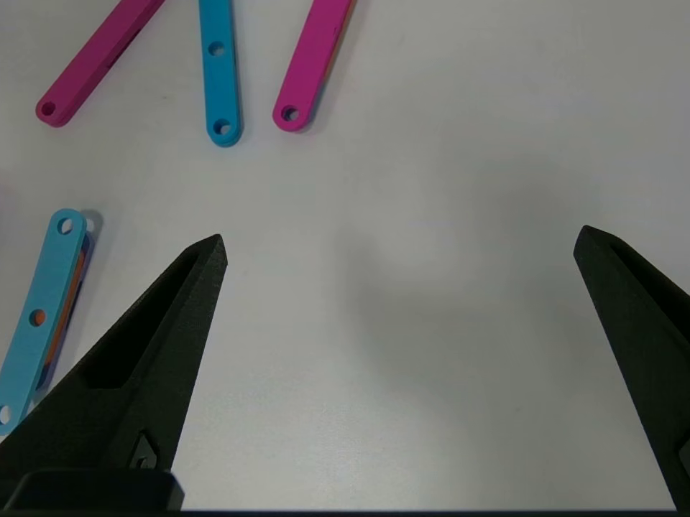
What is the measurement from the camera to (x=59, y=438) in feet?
0.241

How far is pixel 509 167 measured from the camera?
0.781ft

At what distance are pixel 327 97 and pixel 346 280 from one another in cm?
10.4

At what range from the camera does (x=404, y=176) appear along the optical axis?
0.807 feet

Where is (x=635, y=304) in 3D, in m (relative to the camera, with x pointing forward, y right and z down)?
(0.092, 0.059, 0.009)

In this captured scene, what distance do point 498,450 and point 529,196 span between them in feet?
0.407

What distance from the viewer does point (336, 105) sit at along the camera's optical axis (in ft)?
0.857

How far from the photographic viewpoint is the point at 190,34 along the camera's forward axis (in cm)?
28.6

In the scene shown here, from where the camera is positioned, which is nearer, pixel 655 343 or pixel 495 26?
pixel 655 343

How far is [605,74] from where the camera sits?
0.791ft

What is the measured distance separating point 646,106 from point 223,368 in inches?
10.03

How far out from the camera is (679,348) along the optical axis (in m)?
0.078

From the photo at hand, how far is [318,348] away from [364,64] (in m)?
0.159

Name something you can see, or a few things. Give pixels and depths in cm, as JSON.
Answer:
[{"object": "lone blue strip", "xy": [39, 319], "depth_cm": 25.2}]

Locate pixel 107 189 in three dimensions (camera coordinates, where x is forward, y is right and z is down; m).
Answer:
(0.272, -0.135, -0.039)

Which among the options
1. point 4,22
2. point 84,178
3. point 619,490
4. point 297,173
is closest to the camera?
point 619,490

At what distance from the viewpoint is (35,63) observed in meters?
0.300

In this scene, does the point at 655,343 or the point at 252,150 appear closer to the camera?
the point at 655,343
